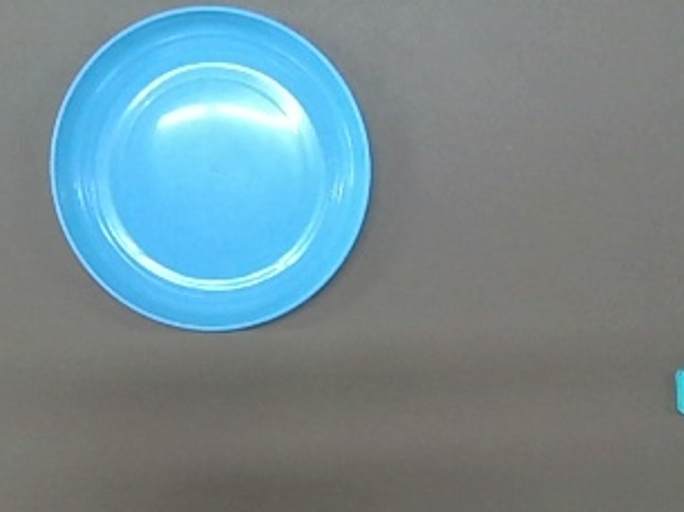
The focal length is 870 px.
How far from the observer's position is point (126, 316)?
565mm

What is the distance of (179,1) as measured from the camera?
551mm

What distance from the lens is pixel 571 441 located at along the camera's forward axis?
58.6 centimetres

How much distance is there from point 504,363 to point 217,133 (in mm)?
240

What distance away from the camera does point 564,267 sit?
0.576 metres

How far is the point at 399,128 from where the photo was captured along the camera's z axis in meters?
0.563

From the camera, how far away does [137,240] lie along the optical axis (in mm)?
554

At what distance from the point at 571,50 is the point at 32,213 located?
36.0 centimetres

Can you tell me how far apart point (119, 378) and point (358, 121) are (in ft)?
0.752

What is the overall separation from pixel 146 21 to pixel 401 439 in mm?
313

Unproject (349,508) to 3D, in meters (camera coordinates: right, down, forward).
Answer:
(0.005, 0.173, 0.582)

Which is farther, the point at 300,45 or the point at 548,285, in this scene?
the point at 548,285

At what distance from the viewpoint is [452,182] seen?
1.863 feet

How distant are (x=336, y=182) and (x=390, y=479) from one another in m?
0.204

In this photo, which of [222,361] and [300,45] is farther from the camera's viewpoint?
[222,361]

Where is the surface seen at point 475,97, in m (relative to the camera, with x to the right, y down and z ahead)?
(0.084, -0.100, 0.564)

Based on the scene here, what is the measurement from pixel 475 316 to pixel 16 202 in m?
0.308

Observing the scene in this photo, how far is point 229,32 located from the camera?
542 millimetres

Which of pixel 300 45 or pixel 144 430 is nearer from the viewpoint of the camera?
pixel 300 45

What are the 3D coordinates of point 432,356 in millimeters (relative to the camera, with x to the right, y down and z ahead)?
(60, 67, 577)

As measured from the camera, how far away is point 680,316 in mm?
583
